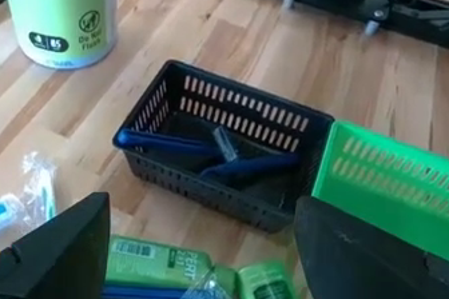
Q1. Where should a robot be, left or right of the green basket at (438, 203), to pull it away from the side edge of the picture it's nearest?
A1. Left.

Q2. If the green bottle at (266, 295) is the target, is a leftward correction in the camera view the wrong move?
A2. Yes.

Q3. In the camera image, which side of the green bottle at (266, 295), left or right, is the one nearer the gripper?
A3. Left.

